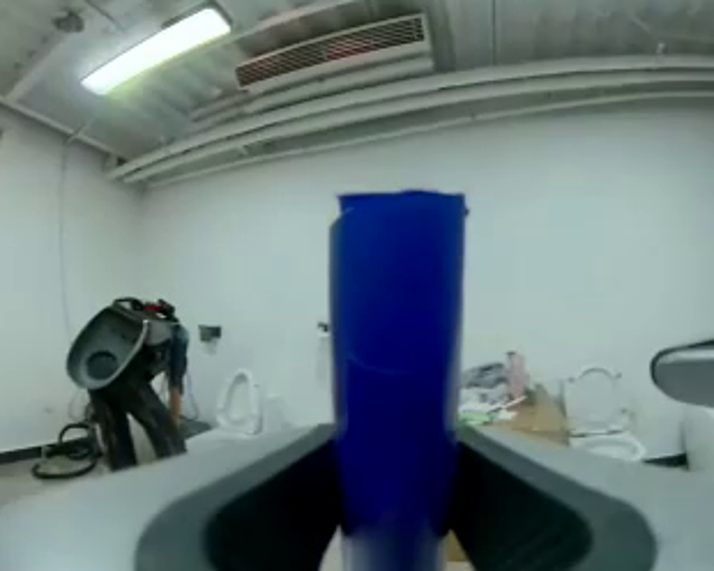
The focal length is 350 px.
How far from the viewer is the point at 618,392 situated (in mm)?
1549

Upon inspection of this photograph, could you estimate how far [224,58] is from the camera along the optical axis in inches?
80.73

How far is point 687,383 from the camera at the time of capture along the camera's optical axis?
0.118 meters

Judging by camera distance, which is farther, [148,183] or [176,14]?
[148,183]

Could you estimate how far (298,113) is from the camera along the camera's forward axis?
2172mm

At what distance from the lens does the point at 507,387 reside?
1.683m

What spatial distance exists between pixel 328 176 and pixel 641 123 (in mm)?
2338

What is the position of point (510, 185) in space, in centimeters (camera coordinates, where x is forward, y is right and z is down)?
(209.9, 100.9, -66.1)

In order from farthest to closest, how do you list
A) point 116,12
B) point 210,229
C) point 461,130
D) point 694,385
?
1. point 210,229
2. point 461,130
3. point 116,12
4. point 694,385

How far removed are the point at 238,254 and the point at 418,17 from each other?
2.173m

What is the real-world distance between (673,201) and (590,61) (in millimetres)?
1080

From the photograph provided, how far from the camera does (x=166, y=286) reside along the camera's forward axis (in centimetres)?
310.4

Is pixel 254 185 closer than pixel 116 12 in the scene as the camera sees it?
No

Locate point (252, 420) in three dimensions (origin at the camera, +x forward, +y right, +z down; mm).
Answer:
(2125, -664, 847)

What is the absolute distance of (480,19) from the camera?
167.3 centimetres

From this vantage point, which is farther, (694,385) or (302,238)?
(302,238)

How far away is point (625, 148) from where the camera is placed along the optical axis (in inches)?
71.64

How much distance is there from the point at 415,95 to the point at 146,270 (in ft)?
9.650

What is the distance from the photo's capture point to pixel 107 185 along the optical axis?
2997 millimetres

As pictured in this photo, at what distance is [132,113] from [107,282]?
154.3 cm

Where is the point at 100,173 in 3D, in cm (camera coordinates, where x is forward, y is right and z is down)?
(292.9, -251.3, -102.2)

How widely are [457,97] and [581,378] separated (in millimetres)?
1811

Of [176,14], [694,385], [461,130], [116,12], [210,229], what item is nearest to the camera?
[694,385]
